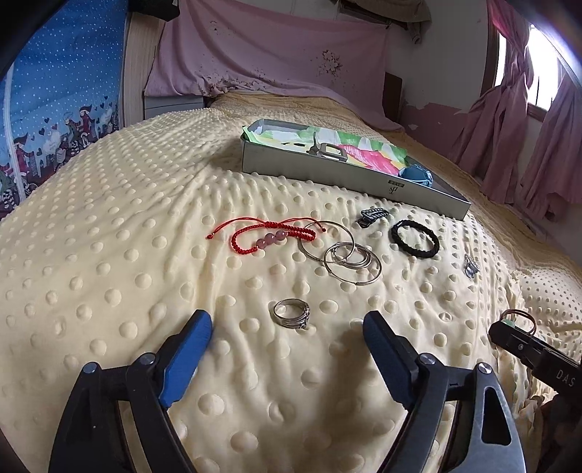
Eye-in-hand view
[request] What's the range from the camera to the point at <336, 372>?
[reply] 4 inches
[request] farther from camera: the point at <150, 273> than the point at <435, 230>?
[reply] no
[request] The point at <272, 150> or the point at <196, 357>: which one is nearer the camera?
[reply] the point at <196, 357>
